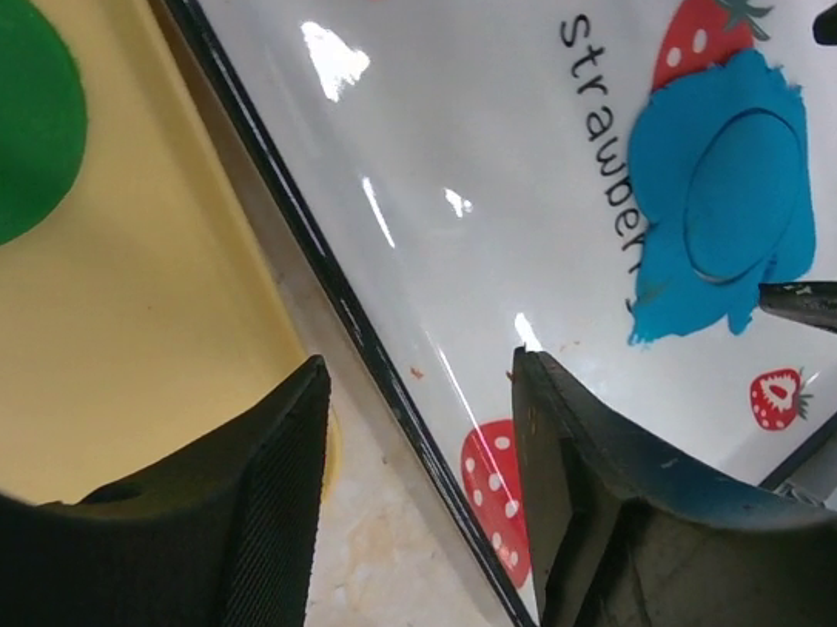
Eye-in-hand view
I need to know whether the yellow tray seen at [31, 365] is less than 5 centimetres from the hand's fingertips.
No
